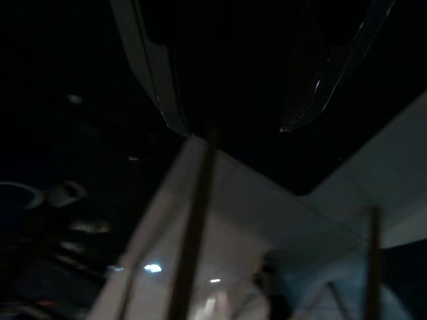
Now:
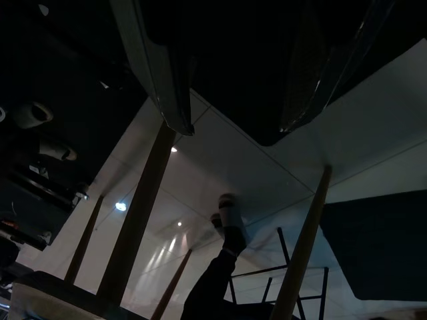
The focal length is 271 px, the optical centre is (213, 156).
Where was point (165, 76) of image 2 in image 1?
on the gripper
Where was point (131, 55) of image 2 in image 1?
on the gripper
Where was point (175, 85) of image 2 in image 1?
on the gripper
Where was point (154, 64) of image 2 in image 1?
on the gripper
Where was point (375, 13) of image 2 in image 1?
on the gripper
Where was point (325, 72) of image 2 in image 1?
on the gripper
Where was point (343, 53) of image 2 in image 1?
on the gripper
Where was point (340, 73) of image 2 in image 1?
on the gripper
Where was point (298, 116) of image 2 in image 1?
on the gripper
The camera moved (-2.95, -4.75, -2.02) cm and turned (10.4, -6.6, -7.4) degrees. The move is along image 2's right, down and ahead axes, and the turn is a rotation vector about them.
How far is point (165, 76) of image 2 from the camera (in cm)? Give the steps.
Same point in image 1: it moves with the camera, so can't triangulate
Depth: about 7.2 cm
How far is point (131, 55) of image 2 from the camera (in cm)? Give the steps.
Same point in image 1: it moves with the camera, so can't triangulate
Depth: about 7.1 cm
